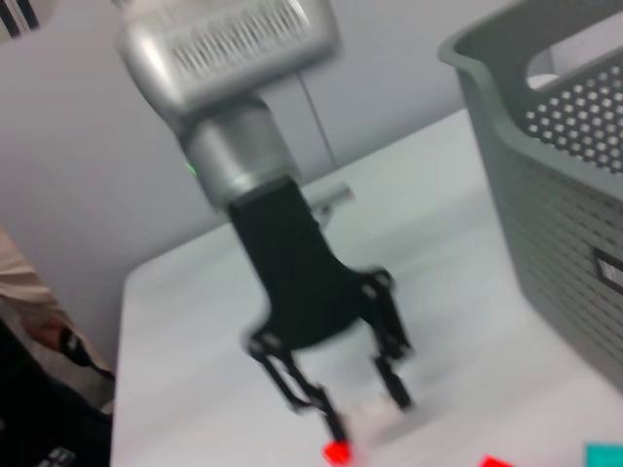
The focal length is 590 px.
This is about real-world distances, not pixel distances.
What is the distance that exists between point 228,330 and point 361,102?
1.188ft

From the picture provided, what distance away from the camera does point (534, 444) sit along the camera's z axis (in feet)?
1.086

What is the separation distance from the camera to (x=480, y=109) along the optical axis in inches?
12.76

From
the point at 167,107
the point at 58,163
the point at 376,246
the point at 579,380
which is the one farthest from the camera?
the point at 58,163

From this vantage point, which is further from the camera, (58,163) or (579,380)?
(58,163)

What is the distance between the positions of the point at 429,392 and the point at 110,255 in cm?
49.0

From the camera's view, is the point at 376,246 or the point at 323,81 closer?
the point at 376,246

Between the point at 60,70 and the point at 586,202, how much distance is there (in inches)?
22.32

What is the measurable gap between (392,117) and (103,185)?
14.59 inches

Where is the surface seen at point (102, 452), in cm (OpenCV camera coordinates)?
(-29.2, 29.5, 81.1)

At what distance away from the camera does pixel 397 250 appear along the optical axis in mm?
536

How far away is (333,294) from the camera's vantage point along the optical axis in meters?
0.328

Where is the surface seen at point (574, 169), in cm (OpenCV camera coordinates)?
(11.3, -2.9, 26.1)

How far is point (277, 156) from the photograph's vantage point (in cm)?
32.3

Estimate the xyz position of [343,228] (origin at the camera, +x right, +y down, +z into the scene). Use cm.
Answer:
(2.7, -0.9, 60.9)

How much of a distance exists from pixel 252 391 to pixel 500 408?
7.45 inches

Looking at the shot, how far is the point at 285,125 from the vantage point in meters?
0.743

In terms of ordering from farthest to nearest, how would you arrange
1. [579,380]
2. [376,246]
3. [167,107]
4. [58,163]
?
[58,163], [376,246], [579,380], [167,107]

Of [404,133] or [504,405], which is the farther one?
[404,133]

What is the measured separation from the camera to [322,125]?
0.753 metres

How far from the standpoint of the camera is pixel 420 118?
78.2 centimetres

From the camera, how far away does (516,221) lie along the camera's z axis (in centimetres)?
36.1

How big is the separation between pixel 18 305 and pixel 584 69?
60.97 inches
